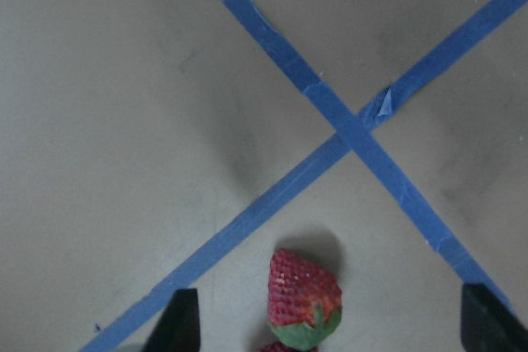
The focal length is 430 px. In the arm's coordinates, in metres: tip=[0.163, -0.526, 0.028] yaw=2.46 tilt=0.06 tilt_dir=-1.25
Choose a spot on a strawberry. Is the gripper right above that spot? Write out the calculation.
Strawberry: pixel (304, 292)
Spot straight below the gripper: (327, 284)
Offset right in the picture ≈ -0.010 m
Offset up in the picture ≈ -0.003 m
Picture right, in the arm's axes = (cos(yaw), sin(yaw)) = (cos(2.46), sin(2.46)) = (-0.777, 0.630)
Picture up, in the arm's axes = (-sin(yaw), cos(yaw)) = (-0.630, -0.777)
Move = offset right × picture right + offset up × picture up = -0.010 × (-0.777, 0.630) + (-0.003) × (-0.630, -0.777) = (0.010, -0.004) m
New position = tip + move = (0.163, -0.526) + (0.010, -0.004) = (0.173, -0.530) m
Length of the move = √(0.010² + (-0.004)²) = 0.011 m
Lined up (within 0.02 m)? 0.011 < 0.02, so yes
